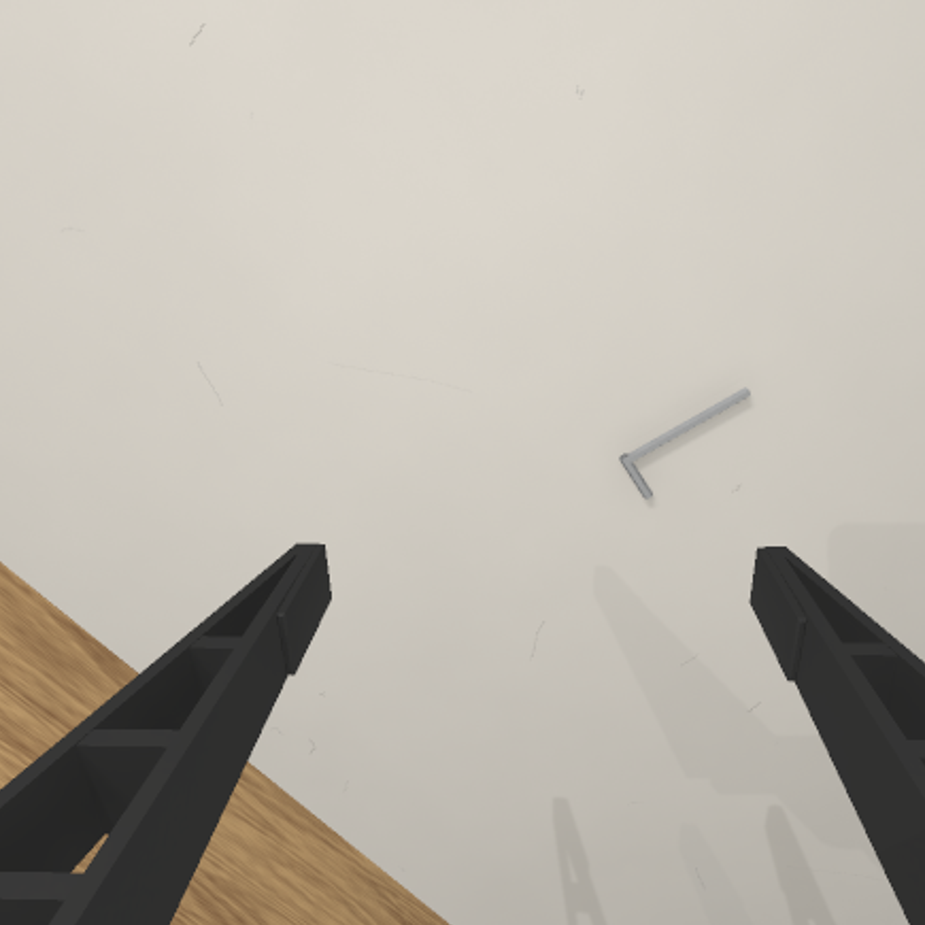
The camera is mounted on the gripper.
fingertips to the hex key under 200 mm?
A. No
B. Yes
B

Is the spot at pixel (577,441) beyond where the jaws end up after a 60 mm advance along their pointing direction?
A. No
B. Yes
B

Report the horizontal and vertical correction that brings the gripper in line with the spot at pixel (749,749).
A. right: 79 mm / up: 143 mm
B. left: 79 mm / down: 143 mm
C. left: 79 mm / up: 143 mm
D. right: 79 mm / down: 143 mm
D

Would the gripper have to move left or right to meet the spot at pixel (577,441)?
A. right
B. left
A

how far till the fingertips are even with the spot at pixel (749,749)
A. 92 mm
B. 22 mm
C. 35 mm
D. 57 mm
A

